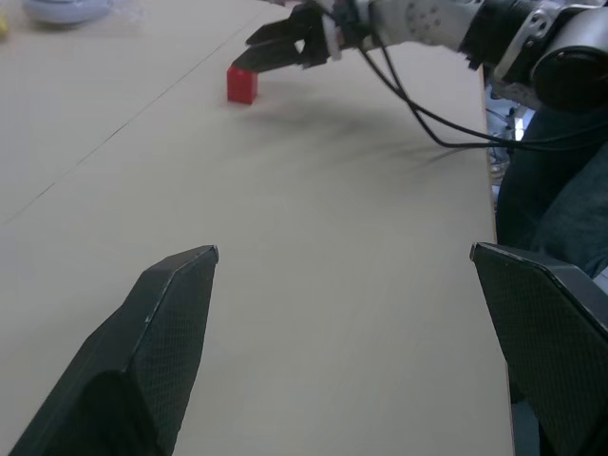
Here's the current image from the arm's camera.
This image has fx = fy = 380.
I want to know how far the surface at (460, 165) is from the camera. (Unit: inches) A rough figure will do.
15 inches
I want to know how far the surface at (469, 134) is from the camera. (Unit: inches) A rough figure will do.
16 inches
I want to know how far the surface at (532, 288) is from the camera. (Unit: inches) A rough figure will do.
3 inches
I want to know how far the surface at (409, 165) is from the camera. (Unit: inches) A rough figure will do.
15 inches
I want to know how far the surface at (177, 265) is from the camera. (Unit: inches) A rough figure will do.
3 inches
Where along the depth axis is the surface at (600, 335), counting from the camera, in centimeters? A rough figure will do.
6 centimeters
